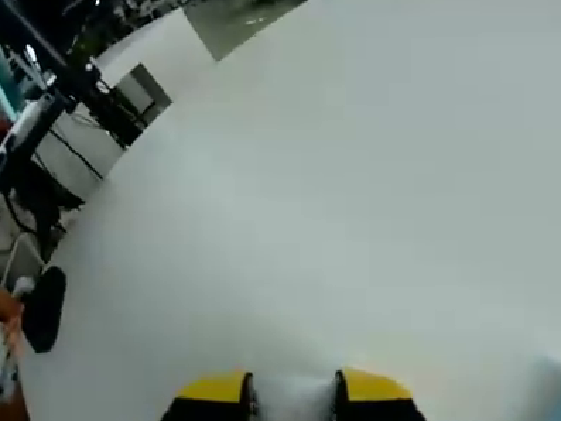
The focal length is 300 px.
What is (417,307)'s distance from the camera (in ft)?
0.41

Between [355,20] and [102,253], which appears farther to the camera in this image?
[355,20]

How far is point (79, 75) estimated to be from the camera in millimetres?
347

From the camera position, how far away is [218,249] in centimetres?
19.5

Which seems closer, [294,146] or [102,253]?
[294,146]

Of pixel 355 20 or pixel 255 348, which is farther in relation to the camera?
pixel 355 20

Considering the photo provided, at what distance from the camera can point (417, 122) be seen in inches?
7.39

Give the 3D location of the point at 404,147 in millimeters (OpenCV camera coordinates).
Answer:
(81, -43, 180)

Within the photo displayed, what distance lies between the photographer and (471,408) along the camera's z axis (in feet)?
0.28

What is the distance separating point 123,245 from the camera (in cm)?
24.8

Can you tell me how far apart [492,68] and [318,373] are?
27.5 centimetres

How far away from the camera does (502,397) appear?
8.3cm

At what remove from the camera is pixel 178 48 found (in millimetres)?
1490

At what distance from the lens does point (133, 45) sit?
1315mm

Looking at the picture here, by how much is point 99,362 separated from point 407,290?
0.23 meters

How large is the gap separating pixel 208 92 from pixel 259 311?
0.967 ft

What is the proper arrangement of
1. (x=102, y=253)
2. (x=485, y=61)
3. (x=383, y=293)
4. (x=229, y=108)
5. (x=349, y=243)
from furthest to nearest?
1. (x=229, y=108)
2. (x=102, y=253)
3. (x=485, y=61)
4. (x=349, y=243)
5. (x=383, y=293)

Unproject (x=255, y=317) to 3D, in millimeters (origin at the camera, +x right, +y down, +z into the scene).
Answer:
(-14, 59, 156)

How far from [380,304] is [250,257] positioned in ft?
0.28

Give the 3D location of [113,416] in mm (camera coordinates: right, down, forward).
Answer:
(-126, 146, 152)

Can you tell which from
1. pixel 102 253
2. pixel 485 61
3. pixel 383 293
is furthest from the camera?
pixel 102 253

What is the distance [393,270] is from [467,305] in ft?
0.14

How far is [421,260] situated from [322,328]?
6.1 cm
